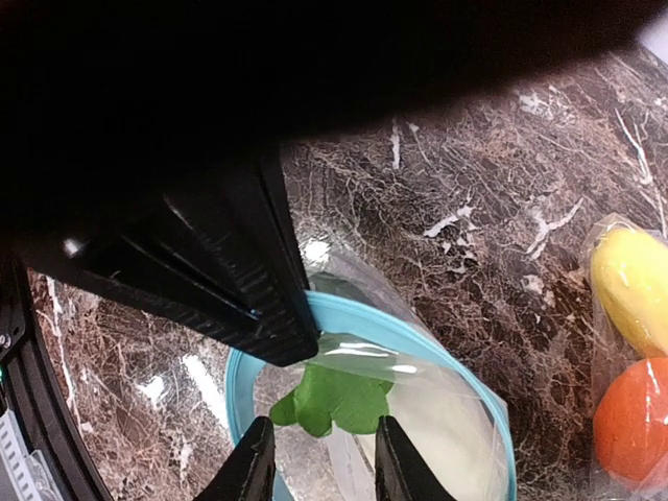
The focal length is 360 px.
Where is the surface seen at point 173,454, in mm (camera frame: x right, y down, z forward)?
(-101, 136, 199)

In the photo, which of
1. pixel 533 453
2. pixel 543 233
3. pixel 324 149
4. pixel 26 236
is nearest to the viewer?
pixel 26 236

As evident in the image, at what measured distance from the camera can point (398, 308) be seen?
21.2cm

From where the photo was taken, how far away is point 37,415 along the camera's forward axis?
221 millimetres

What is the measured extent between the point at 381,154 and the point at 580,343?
19.1 centimetres

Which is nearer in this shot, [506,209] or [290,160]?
[506,209]

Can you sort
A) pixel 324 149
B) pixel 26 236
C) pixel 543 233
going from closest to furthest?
pixel 26 236
pixel 543 233
pixel 324 149

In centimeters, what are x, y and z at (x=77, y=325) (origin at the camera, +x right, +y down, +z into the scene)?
(-20.5, 6.1, 24.5)

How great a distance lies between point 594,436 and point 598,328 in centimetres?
7.3

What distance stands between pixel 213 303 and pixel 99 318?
0.221 metres

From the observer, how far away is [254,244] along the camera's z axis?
0.222 feet

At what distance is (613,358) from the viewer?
17.4 centimetres

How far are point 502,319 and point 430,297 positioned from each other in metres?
0.048

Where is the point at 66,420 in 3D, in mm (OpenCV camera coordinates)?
(-210, 138, 217)

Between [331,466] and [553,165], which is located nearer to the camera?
[331,466]

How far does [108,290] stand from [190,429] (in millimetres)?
170

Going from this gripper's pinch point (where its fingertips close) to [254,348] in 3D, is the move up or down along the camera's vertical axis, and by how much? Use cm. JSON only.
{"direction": "up", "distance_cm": 2.7}

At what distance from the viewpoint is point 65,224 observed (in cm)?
6.1

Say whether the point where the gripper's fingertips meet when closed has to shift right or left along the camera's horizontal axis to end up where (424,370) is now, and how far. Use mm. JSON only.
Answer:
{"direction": "right", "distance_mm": 27}

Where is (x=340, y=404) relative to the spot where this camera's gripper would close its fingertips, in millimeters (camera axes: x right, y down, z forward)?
(4, -7, 4)

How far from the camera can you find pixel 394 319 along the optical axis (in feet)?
0.273

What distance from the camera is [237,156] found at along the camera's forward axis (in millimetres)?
63

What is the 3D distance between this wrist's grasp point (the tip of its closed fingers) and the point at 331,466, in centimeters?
11.7

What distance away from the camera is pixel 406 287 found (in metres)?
0.216

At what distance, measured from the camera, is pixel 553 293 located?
0.647ft

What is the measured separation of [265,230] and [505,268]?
0.188 meters

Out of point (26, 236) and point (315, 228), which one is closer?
point (26, 236)
